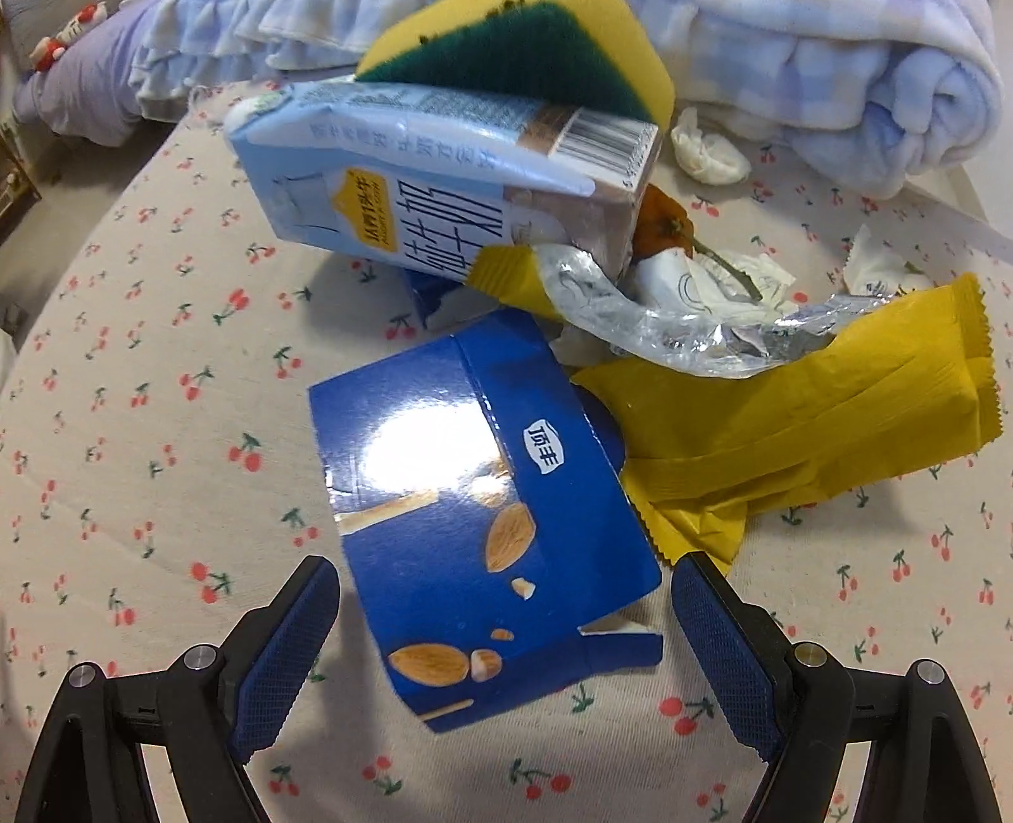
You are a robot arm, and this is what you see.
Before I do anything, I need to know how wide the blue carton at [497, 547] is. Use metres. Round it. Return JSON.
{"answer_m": 0.07}

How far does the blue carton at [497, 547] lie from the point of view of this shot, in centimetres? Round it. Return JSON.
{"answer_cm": 10}

